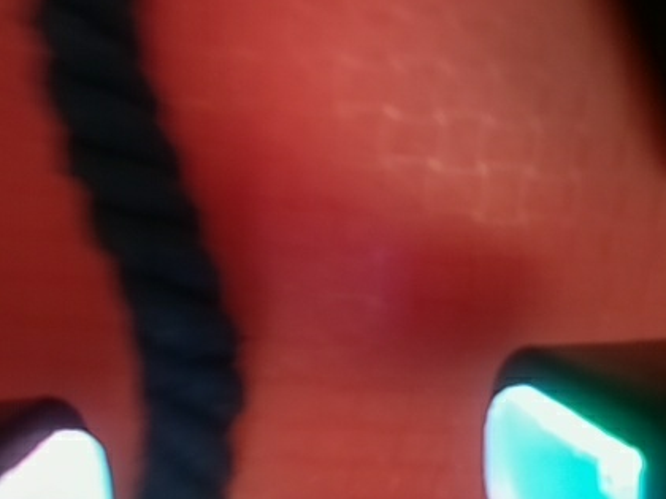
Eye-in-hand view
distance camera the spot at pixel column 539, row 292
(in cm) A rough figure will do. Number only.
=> 10
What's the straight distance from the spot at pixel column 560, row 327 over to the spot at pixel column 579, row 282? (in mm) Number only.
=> 9
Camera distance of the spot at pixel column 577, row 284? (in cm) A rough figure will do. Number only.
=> 10
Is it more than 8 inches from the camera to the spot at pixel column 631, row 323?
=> No
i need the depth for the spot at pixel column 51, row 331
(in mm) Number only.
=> 95
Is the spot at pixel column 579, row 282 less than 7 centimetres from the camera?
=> No
